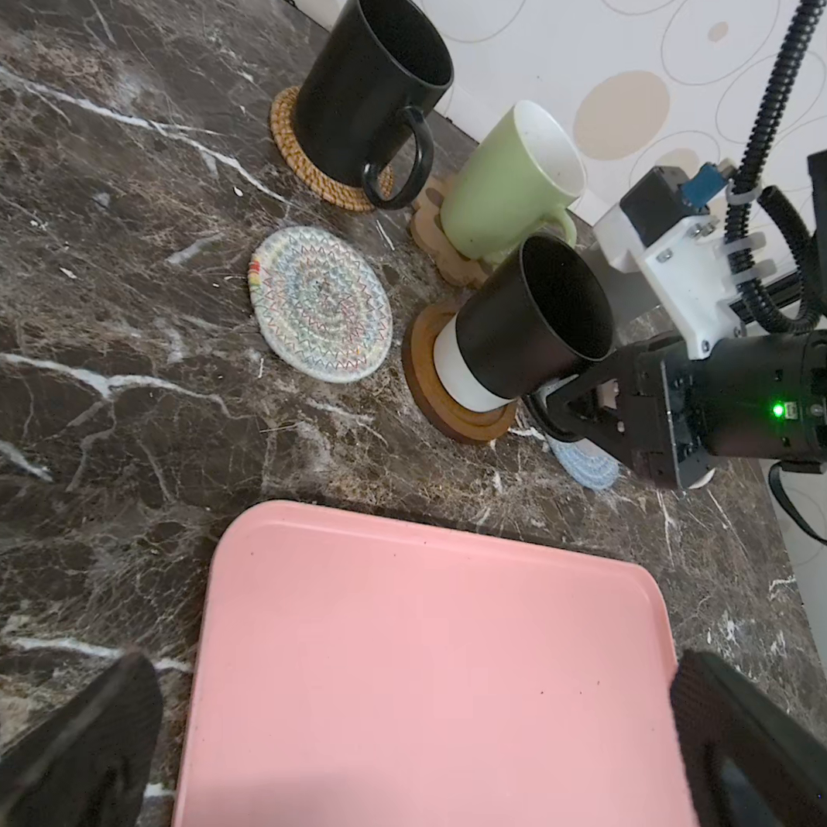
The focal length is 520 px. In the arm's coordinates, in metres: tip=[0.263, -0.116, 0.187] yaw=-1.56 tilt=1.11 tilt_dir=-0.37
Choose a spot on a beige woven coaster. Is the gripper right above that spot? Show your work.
Beige woven coaster: at (323, 303)
Spot straight below the gripper: (154, 702)
Error right in the picture: about 0.053 m
Error up in the picture: about 0.214 m
Picture right, in the arm's axes = (cos(yaw), sin(yaw)) = (cos(-1.56), sin(-1.56)) = (0.011, -1.000)
Picture up, in the arm's axes = (-sin(yaw), cos(yaw)) = (1.000, 0.011)
Move = error right * picture right + error up * picture up = 0.053 * (0.011, -1.000) + 0.214 * (1.000, 0.011) = (0.215, -0.051) m
Goal = tip + move = (0.263, -0.116) + (0.215, -0.051) = (0.478, -0.167) m
Length of the move = sqrt(0.215^2 + (-0.051)^2) = 0.221 m
Lined up (within 0.02 m)? 0.221 >= 0.02, so no
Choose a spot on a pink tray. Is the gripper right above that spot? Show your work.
Pink tray: at (404, 650)
Spot straight below the gripper: (154, 702)
Error right in the picture: about 0.127 m
Error up in the picture: about 0.025 m
Picture right, in the arm's axes = (cos(yaw), sin(yaw)) = (cos(-1.56), sin(-1.56)) = (0.011, -1.000)
Picture up, in the arm's axes = (-sin(yaw), cos(yaw)) = (1.000, 0.011)
Move = error right * picture right + error up * picture up = 0.127 * (0.011, -1.000) + 0.025 * (1.000, 0.011) = (0.026, -0.127) m
Goal = tip + move = (0.263, -0.116) + (0.026, -0.127) = (0.289, -0.243) m
Length of the move = sqrt(0.026^2 + (-0.127)^2) = 0.130 m
Lined up (within 0.02 m)? 0.130 >= 0.02, so no
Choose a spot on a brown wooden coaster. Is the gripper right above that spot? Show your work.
Brown wooden coaster: at (464, 420)
Spot straight below the gripper: (154, 702)
Error right in the picture: about 0.171 m
Error up in the picture: about 0.168 m
Picture right, in the arm's axes = (cos(yaw), sin(yaw)) = (cos(-1.56), sin(-1.56)) = (0.011, -1.000)
Picture up, in the arm's axes = (-sin(yaw), cos(yaw)) = (1.000, 0.011)
Move = error right * picture right + error up * picture up = 0.171 * (0.011, -1.000) + 0.168 * (1.000, 0.011) = (0.170, -0.169) m
Goal = tip + move = (0.263, -0.116) + (0.170, -0.169) = (0.433, -0.285) m
Length of the move = sqrt(0.170^2 + (-0.169)^2) = 0.240 m
Lined up (within 0.02 m)? 0.240 >= 0.02, so no
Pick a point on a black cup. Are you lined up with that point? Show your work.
Black cup: at (524, 329)
Spot straight below the gripper: (154, 702)
Error right in the picture: about 0.142 m
Error up in the picture: about 0.180 m
Picture right, in the arm's axes = (cos(yaw), sin(yaw)) = (cos(-1.56), sin(-1.56)) = (0.011, -1.000)
Picture up, in the arm's axes = (-sin(yaw), cos(yaw)) = (1.000, 0.011)
Move = error right * picture right + error up * picture up = 0.142 * (0.011, -1.000) + 0.180 * (1.000, 0.011) = (0.182, -0.140) m
Goal = tip + move = (0.263, -0.116) + (0.182, -0.140) = (0.445, -0.256) m
Length of the move = sqrt(0.182^2 + (-0.140)^2) = 0.230 m
Lined up (within 0.02 m)? 0.230 >= 0.02, so no
